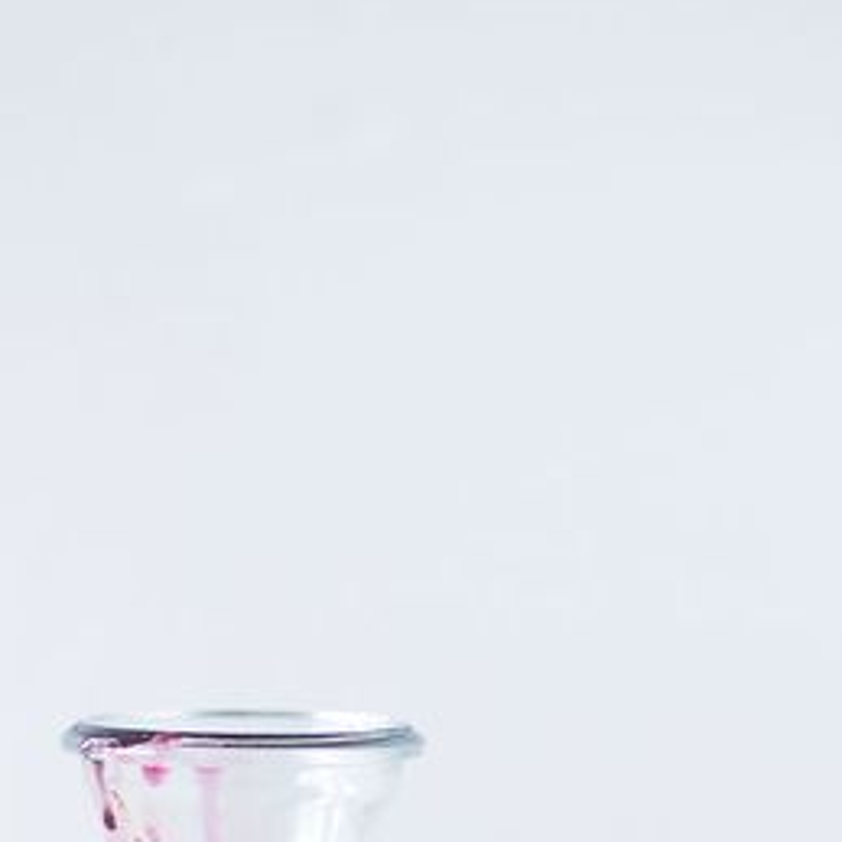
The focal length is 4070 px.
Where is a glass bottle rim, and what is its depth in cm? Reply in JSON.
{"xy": [245, 729], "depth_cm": 75.2}
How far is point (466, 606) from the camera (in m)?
0.92
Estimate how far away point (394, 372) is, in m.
0.91
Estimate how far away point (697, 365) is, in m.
0.91
